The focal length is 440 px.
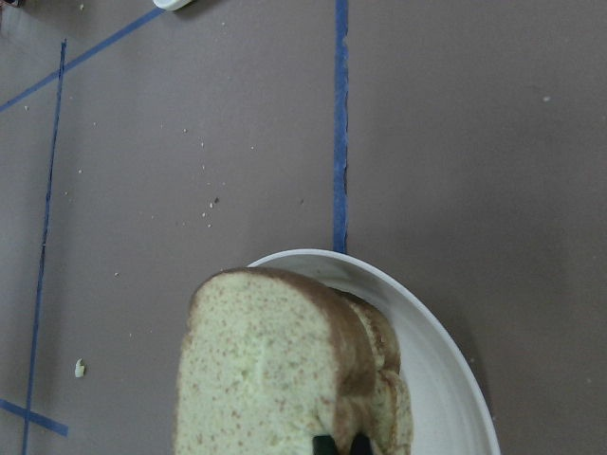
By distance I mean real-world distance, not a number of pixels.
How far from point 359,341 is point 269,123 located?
0.19 m

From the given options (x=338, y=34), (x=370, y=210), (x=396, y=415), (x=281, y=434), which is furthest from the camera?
(x=338, y=34)

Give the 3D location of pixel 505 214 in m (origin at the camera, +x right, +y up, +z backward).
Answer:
(0.095, 0.005, -0.208)

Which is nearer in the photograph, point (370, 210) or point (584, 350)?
point (584, 350)

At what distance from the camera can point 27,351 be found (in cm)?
50.2

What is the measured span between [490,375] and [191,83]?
31.4cm

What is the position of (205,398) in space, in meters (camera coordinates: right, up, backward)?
(-0.040, -0.070, -0.177)

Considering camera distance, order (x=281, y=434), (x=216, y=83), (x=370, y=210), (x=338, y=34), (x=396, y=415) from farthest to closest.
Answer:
(x=216, y=83), (x=338, y=34), (x=370, y=210), (x=396, y=415), (x=281, y=434)

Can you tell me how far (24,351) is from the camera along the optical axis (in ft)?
1.66

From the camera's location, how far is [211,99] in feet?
1.16

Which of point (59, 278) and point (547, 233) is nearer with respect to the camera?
point (547, 233)

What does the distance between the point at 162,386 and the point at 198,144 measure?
7.69 inches

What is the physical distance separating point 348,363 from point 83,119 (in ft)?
1.49

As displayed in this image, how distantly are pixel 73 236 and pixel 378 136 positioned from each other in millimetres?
365

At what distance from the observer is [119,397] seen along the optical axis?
1.250 ft

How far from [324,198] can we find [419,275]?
0.08m

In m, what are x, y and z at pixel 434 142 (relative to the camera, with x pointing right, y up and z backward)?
(0.069, 0.045, -0.234)

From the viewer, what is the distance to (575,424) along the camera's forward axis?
182 mm

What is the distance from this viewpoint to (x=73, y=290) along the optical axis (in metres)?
0.45

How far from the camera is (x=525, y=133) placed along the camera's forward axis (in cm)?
20.7

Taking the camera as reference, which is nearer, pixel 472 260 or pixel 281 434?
pixel 281 434

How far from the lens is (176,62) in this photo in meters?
0.39

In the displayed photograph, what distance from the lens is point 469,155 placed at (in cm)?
22.2
